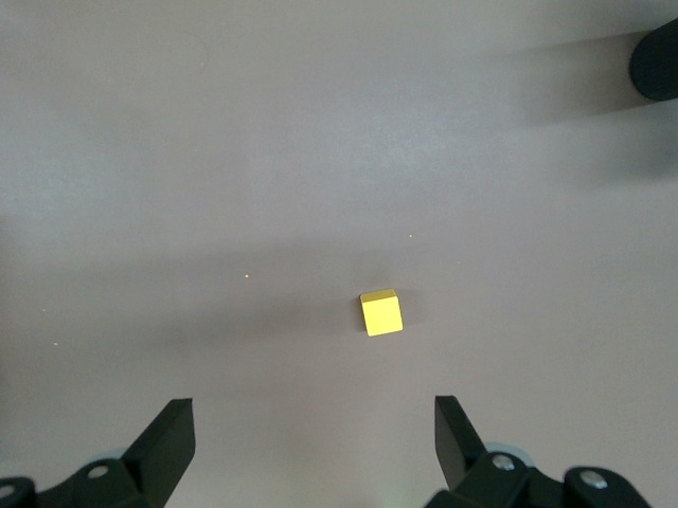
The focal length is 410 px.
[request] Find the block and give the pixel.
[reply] (381, 313)
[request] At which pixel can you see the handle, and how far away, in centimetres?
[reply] not in this picture
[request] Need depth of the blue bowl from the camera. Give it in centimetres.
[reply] no blue bowl in this image
